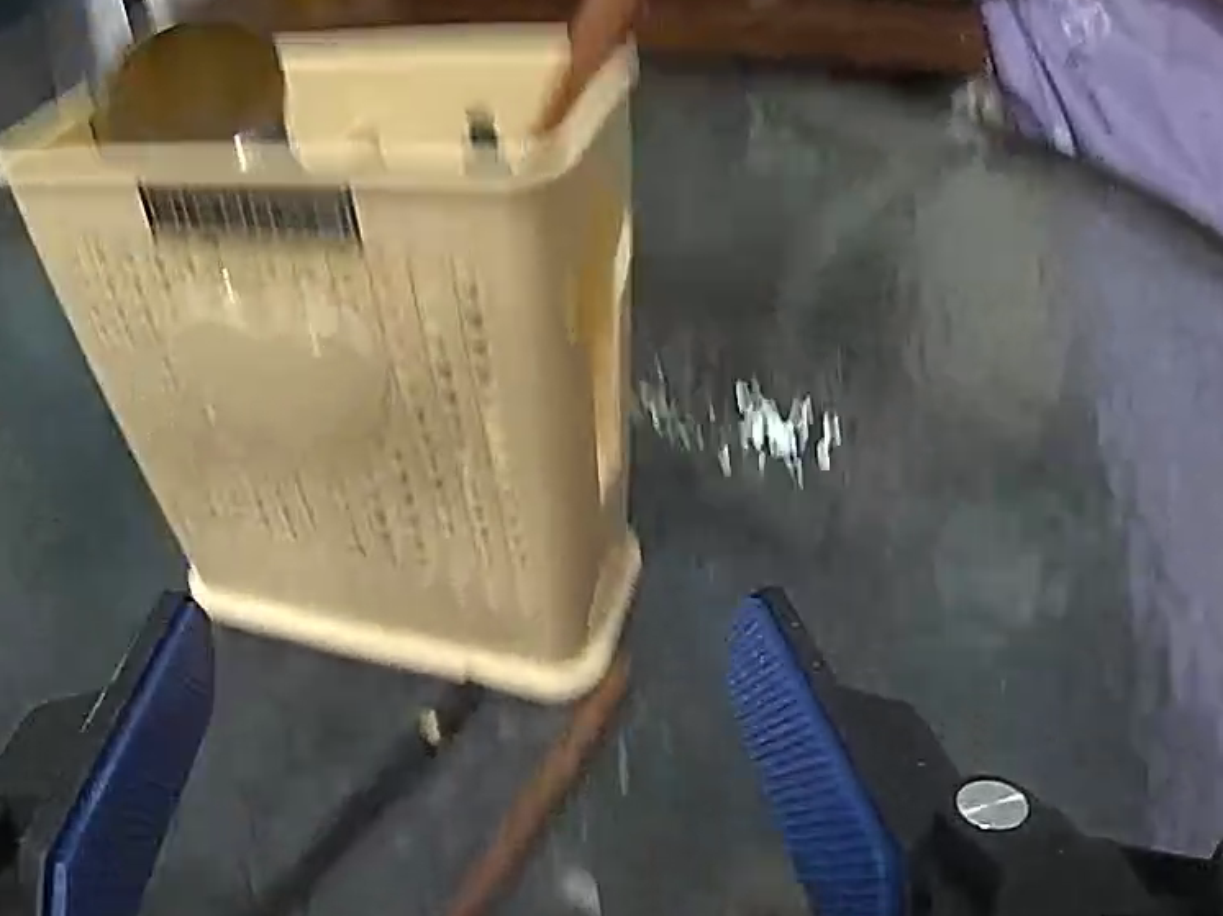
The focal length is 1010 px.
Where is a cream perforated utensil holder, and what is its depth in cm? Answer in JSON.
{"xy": [354, 344], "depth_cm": 21.1}
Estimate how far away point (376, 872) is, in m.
0.225
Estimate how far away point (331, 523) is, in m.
0.257
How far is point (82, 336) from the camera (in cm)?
24.8
